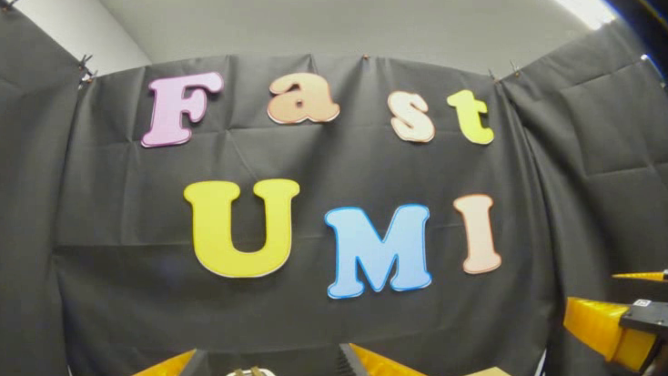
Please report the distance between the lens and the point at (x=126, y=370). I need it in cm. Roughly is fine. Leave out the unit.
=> 62
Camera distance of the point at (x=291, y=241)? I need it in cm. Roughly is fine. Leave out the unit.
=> 88
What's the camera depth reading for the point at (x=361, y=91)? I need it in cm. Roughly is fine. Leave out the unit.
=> 109
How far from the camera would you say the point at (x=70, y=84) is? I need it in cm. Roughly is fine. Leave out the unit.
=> 80
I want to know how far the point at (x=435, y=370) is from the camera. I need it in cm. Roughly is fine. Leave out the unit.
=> 84
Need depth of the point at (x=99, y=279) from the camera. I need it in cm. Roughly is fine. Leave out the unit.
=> 69
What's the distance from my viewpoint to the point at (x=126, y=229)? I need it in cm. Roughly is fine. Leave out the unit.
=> 77
